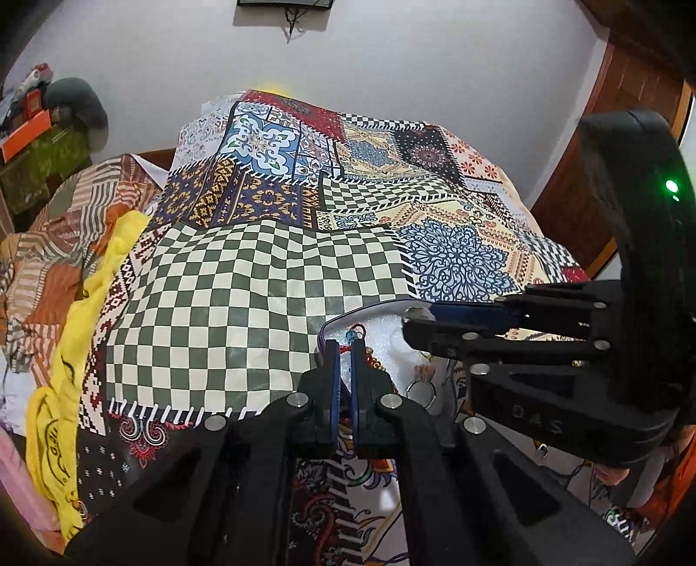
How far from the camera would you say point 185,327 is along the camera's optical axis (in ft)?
0.527

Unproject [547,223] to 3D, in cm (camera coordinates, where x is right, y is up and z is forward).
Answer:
(154.7, 44.6, 162.8)

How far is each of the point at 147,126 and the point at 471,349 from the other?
153.4 centimetres

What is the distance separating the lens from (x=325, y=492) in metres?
0.117

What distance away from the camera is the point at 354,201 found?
36.5 cm

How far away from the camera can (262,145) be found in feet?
1.209

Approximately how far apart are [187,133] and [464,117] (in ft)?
4.885

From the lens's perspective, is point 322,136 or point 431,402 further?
point 322,136

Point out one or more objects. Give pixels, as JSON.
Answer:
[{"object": "wooden door", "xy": [631, 109]}, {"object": "ring", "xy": [420, 392]}]

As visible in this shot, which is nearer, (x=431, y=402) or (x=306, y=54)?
(x=431, y=402)

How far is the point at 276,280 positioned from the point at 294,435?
150mm

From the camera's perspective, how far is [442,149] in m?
0.609

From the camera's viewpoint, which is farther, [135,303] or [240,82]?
[240,82]

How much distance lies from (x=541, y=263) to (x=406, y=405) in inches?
10.96

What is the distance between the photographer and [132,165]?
1.718 ft

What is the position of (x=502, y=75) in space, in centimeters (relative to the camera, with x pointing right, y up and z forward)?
(89.6, 119.4, 101.9)

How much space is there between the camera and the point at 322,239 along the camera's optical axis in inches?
10.63

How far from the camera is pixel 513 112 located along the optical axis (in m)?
1.223
